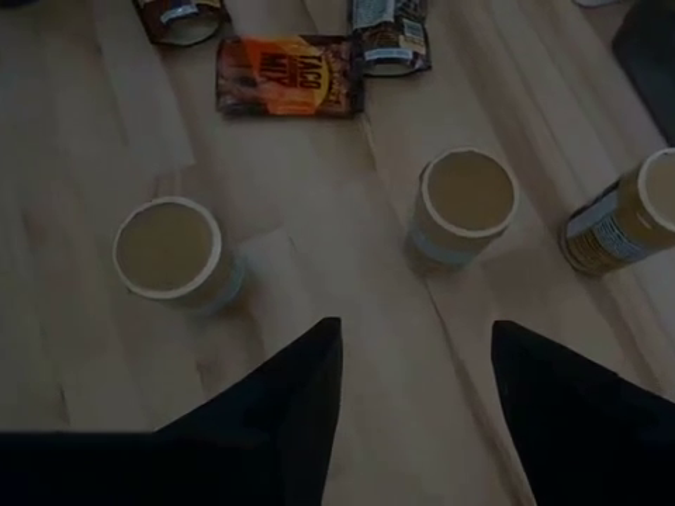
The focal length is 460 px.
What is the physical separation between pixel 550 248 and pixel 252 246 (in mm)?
244

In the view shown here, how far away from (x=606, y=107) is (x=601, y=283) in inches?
6.64

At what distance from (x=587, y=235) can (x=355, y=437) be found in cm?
22.6

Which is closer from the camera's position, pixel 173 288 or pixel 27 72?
pixel 173 288

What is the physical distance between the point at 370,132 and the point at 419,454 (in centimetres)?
26.2

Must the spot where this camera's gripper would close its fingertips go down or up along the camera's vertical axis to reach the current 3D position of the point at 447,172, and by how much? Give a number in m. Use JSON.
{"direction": "up", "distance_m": 0.067}

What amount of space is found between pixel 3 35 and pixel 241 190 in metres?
0.258

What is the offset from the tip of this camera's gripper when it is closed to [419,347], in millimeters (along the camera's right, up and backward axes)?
(43, -54, -238)

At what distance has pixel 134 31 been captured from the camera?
425mm

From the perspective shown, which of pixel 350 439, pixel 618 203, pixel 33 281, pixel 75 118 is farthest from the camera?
pixel 75 118

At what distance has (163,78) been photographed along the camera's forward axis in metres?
0.412

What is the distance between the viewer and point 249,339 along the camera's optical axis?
0.350 meters

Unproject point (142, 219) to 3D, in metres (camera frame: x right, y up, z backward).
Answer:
(-0.106, 0.018, -0.261)

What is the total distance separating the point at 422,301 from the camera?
355 millimetres

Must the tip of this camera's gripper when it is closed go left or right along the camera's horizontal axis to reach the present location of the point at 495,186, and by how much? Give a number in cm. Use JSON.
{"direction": "right", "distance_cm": 7.3}

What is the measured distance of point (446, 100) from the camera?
1.319ft

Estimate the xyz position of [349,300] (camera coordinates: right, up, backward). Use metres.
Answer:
(0.010, -0.037, -0.356)

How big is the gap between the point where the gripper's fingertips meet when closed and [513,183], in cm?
18.5

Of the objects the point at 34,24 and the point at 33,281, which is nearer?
the point at 33,281

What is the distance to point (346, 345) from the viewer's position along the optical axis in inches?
13.67

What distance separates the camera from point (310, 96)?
39.4 centimetres

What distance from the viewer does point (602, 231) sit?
301 mm

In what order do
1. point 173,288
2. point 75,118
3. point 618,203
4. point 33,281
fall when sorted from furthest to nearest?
1. point 75,118
2. point 33,281
3. point 618,203
4. point 173,288

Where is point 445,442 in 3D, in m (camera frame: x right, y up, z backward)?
(0.079, -0.139, -0.327)

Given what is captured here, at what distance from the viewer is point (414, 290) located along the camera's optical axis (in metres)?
0.357

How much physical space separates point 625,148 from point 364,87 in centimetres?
24.1
